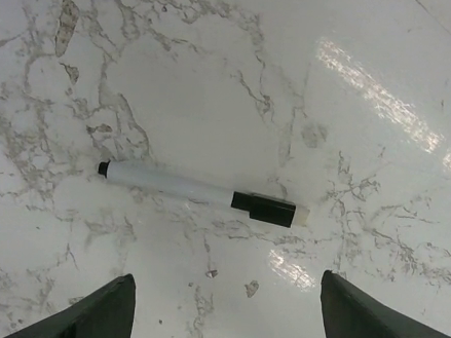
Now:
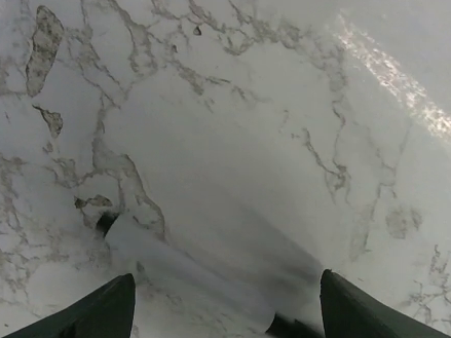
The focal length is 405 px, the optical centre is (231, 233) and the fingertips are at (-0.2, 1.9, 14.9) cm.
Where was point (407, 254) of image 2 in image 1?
[320, 159]
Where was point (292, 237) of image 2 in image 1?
[237, 149]
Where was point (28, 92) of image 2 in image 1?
[56, 54]
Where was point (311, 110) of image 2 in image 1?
[242, 58]
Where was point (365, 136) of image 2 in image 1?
[279, 74]
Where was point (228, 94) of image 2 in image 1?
[186, 49]
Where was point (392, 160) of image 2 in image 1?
[300, 90]
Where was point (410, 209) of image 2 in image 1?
[317, 125]
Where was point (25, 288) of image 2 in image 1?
[52, 197]
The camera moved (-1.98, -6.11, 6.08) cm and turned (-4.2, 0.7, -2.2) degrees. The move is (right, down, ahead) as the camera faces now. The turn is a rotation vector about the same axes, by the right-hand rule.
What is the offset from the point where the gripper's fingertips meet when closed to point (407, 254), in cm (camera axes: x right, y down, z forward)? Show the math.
Same point in image 1: (320, 159)
Lens distortion: small
With the camera's turn undone = (320, 159) rotated by (4.2, -0.7, 2.2) degrees = (320, 132)
Shift in y = 132 - 254 = -122 px
Pixels from centre = 132 - 233 = -101 px
Depth = (focal length · move down - pixels from centre · move ahead) / shift = (405 · (-6.11) - (-101) · 6.08) / (-122) = (-2474.55 - (-614.08)) / (-122) = -1860.47 / (-122) = 15.2 cm
Right of the camera = (x - centre x) · depth / focal length = (407 - 231) · 15.2 / 405 = 6.6 cm
Down from the camera = (y - centre y) · depth / focal length = (254 - 233) · 15.2 / 405 = 0.8 cm
Offset = (right, down, depth) - fingertips = (6.6, 0.8, 15.2) - (-0.2, 1.9, 14.9) = (6.8, -1.1, 0.3) cm
Between the fingers? no
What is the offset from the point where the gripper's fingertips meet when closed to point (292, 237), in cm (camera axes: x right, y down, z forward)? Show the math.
Same point in image 1: (237, 149)
Lens distortion: small
With the camera's turn undone = (237, 149) rotated by (4.2, -0.7, 2.2) degrees = (236, 118)
Shift in y = 118 - 237 = -119 px
Pixels from centre = 118 - 233 = -115 px
Depth = (focal length · move down - pixels from centre · move ahead) / shift = (405 · (-6.11) - (-115) · 6.08) / (-119) = (-2474.55 - (-699.2)) / (-119) = -1775.35 / (-119) = 14.9 cm
Right of the camera = (x - centre x) · depth / focal length = (292 - 231) · 14.9 / 405 = 2.2 cm
Down from the camera = (y - centre y) · depth / focal length = (237 - 233) · 14.9 / 405 = 0.1 cm
Offset = (right, down, depth) - fingertips = (2.2, 0.1, 14.9) - (-0.2, 1.9, 14.9) = (2.4, -1.8, 0.0) cm
Between the fingers? maybe
